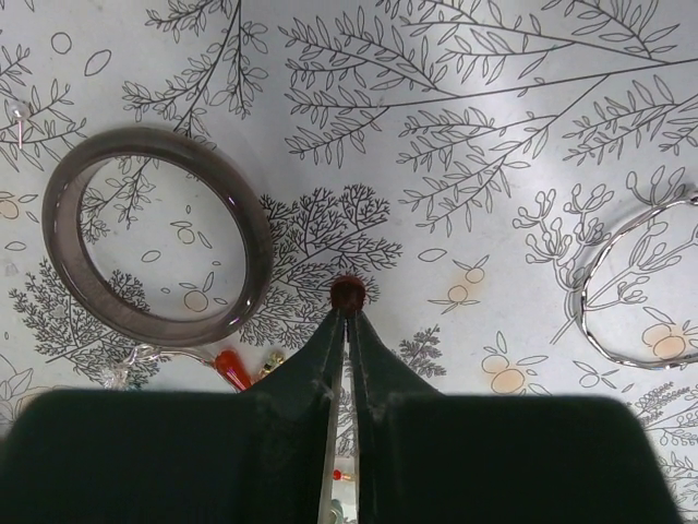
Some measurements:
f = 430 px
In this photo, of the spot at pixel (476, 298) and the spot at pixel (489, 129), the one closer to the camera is the spot at pixel (489, 129).
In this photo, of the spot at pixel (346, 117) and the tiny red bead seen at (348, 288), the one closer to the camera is the spot at pixel (346, 117).
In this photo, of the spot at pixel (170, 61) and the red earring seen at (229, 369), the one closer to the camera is the spot at pixel (170, 61).
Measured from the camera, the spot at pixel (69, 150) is 5in away.
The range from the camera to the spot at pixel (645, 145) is 5in.
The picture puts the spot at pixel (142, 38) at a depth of 5in.
